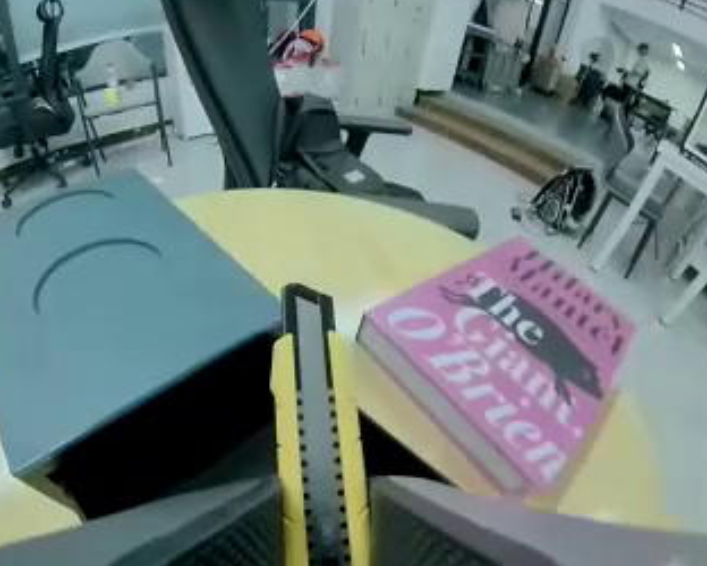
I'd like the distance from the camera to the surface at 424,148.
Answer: 272 cm, roughly.
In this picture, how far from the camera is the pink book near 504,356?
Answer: About 23 cm.
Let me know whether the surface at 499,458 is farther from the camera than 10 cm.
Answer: Yes.
